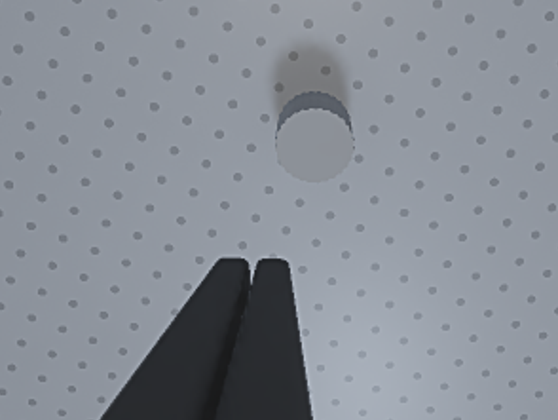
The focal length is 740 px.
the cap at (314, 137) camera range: 16.6 centimeters
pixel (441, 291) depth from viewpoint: 19.7 centimeters
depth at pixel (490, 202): 18.6 centimeters
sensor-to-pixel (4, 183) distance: 18.9 centimeters
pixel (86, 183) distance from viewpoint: 18.8 centimeters
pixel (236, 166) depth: 18.5 centimeters
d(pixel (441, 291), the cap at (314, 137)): 6.0 centimeters
